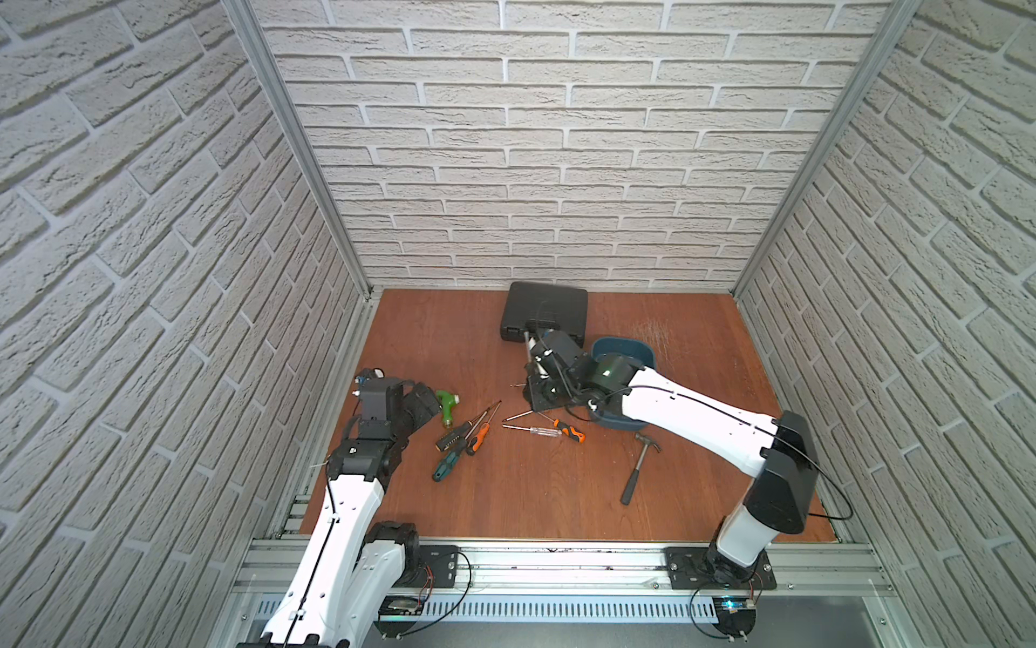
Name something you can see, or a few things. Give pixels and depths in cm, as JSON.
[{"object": "clear handle screwdriver", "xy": [554, 433], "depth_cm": 92.3}, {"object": "claw hammer black handle", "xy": [627, 494], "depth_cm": 84.4}, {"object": "black plastic tool case", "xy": [524, 302], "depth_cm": 116.4}]
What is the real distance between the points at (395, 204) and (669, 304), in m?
0.846
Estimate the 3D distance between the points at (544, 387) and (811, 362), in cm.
70.1
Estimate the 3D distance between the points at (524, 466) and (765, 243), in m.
0.894
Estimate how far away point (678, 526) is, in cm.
81.1
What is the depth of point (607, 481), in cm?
86.7
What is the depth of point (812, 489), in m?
0.478
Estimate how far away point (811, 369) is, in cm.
94.4
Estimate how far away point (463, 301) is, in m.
1.205
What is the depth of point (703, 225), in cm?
109.2
